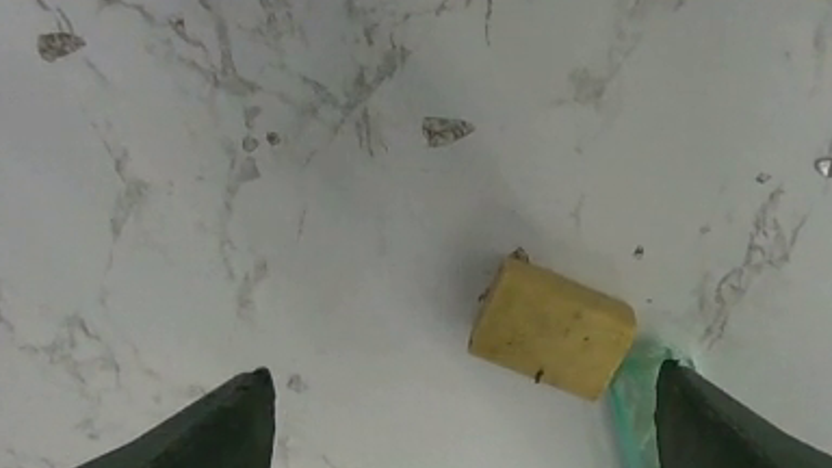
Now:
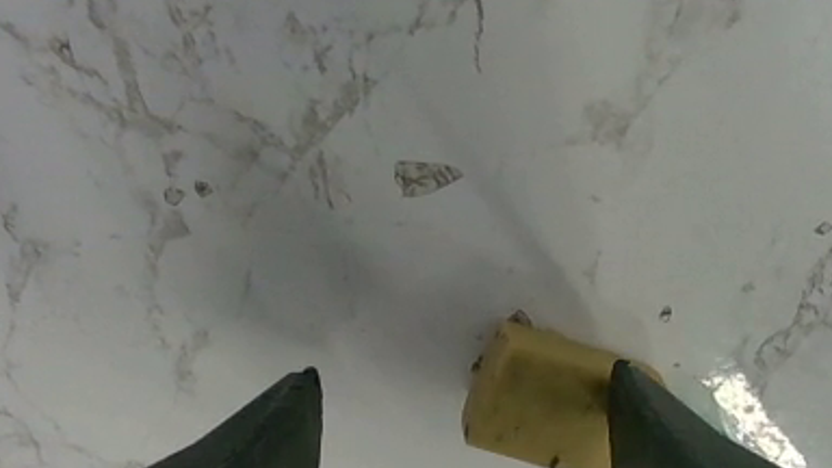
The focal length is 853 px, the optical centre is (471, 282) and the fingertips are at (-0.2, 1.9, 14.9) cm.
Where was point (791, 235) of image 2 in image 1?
[737, 183]
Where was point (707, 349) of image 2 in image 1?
[674, 286]
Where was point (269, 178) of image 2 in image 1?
[325, 130]
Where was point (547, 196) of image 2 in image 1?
[540, 147]
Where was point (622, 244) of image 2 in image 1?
[601, 189]
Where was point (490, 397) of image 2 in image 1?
[489, 317]
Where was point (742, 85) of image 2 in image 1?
[689, 56]
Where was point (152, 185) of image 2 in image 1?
[234, 135]
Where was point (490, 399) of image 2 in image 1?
[489, 318]
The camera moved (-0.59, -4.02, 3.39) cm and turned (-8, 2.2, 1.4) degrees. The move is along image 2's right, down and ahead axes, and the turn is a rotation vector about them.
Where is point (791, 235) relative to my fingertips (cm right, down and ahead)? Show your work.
In image 1: (737, 183)
Lens distortion: small
With the camera's turn undone = (737, 183) rotated by (8, -2.2, -1.4) degrees = (704, 55)
Shift in y = 55 - 235 = -180 px
Pixels from centre = 55 - 282 = -227 px
Depth = (focal length * move down - pixels from centre * move ahead) / shift = (853 * (-4.02) - (-227) * 3.39) / (-180) = (-3429.06 - (-769.53)) / (-180) = -2659.53 / (-180) = 14.8 cm
Right of the camera = (x - centre x) * depth / focal length = (791 - 471) * 14.8 / 853 = 5.6 cm
Down from the camera = (y - centre y) * depth / focal length = (235 - 282) * 14.8 / 853 = -0.8 cm
Offset = (right, down, depth) - fingertips = (5.6, -0.8, 14.8) - (-0.2, 1.9, 14.9) = (5.8, -2.7, -0.1) cm
Would closing now pinch that exact spot? no
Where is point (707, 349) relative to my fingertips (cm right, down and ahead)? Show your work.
In image 1: (674, 286)
Lens distortion: small
With the camera's turn undone = (674, 286) rotated by (8, -2.2, -1.4) degrees = (640, 162)
Shift in y = 162 - 349 = -187 px
Pixels from centre = 162 - 282 = -120 px
Depth = (focal length * move down - pixels from centre * move ahead) / shift = (853 * (-4.02) - (-120) * 3.39) / (-187) = (-3429.06 - (-406.8)) / (-187) = -3022.26 / (-187) = 16.2 cm
Right of the camera = (x - centre x) * depth / focal length = (707 - 471) * 16.2 / 853 = 4.5 cm
Down from the camera = (y - centre y) * depth / focal length = (349 - 282) * 16.2 / 853 = 1.3 cm
Offset = (right, down, depth) - fingertips = (4.5, 1.3, 16.2) - (-0.2, 1.9, 14.9) = (4.7, -0.6, 1.3) cm
Would closing now pinch that exact spot? maybe
